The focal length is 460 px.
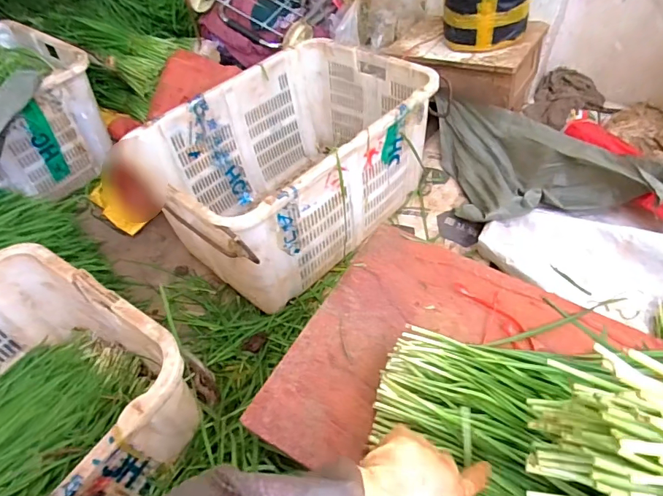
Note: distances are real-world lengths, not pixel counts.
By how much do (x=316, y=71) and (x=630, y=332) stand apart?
44.03 inches

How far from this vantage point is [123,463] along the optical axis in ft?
1.985

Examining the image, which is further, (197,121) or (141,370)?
(197,121)

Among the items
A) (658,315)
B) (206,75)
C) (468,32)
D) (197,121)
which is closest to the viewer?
(658,315)

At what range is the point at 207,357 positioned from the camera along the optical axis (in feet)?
3.333

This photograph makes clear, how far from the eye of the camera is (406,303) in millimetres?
657

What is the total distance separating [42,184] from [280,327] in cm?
81.5

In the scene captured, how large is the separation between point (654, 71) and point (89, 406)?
185.6 centimetres

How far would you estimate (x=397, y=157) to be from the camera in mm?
1121

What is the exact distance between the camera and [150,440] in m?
0.638

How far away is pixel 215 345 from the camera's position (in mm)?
1044

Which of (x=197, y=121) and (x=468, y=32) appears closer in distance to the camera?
(x=197, y=121)

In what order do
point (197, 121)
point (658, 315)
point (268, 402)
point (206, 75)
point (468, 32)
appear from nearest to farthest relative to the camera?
point (268, 402)
point (658, 315)
point (197, 121)
point (468, 32)
point (206, 75)

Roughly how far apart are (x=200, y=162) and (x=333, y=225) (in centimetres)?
43.4

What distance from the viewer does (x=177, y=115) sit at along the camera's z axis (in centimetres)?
111.6

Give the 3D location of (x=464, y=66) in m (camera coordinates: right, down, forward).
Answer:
(0.385, -0.527, 1.323)

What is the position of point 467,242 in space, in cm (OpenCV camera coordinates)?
(35.7, -1.4, 119.3)

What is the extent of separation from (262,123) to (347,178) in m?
0.457

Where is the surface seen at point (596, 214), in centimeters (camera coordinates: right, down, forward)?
(74.0, -9.3, 127.0)

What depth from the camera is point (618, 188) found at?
122.3 cm

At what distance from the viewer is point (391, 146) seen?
3.542 feet

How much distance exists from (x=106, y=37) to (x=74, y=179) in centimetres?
61.3

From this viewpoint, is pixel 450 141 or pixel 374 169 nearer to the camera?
pixel 374 169
